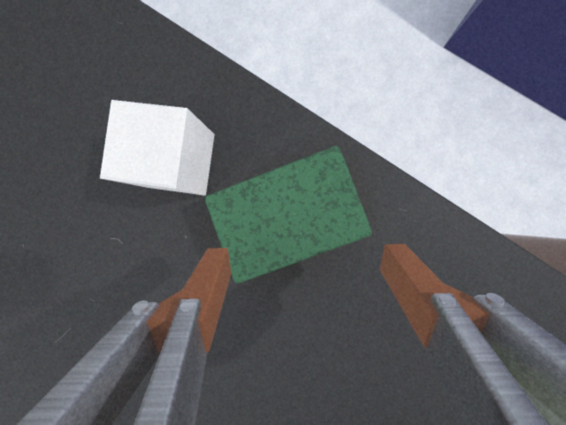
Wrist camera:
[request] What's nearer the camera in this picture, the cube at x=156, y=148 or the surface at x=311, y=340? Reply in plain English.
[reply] Looking at the cube at x=156, y=148 and the surface at x=311, y=340, the camera sits closer to the cube at x=156, y=148.
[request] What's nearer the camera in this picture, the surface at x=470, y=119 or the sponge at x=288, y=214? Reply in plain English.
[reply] Looking at the surface at x=470, y=119 and the sponge at x=288, y=214, the camera sits closer to the sponge at x=288, y=214.
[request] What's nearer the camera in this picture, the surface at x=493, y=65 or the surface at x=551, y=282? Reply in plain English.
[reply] Looking at the surface at x=493, y=65 and the surface at x=551, y=282, the camera sits closer to the surface at x=551, y=282.
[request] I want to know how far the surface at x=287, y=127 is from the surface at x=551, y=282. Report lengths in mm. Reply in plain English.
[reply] The segment joining the surface at x=287, y=127 and the surface at x=551, y=282 has a length of 196 millimetres.
